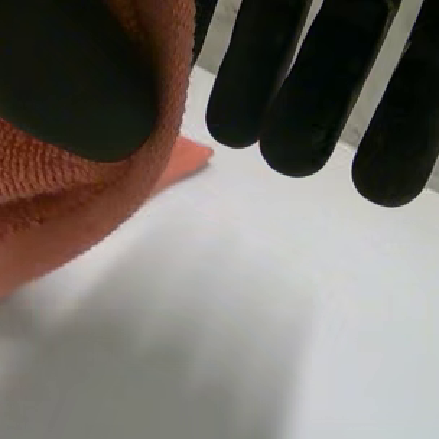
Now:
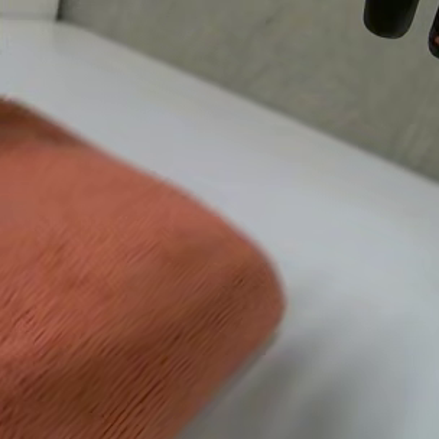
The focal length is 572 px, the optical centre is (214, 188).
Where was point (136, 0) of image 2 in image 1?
out of view
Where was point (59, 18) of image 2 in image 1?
out of view
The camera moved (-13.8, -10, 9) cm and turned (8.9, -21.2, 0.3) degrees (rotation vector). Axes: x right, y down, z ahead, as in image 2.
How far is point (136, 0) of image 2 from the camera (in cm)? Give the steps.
Same point in image 1: out of view, so can't triangulate
Depth ≈ 81.1 cm
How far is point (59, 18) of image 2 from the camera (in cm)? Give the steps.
Same point in image 1: out of view, so can't triangulate
Depth ≈ 89.0 cm
